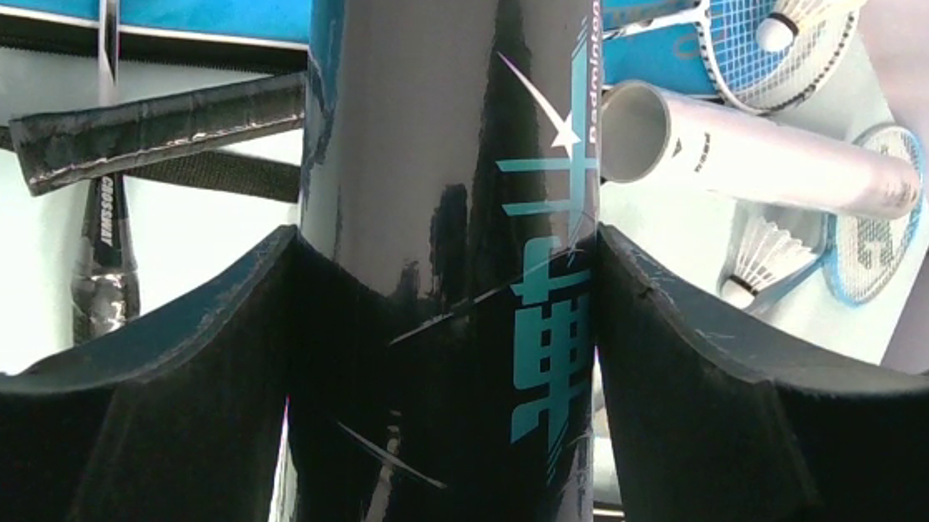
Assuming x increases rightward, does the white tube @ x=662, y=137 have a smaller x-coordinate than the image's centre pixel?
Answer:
no
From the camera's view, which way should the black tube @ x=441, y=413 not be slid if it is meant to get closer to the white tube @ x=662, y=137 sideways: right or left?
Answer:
left
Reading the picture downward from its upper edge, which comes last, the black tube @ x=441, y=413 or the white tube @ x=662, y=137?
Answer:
the black tube
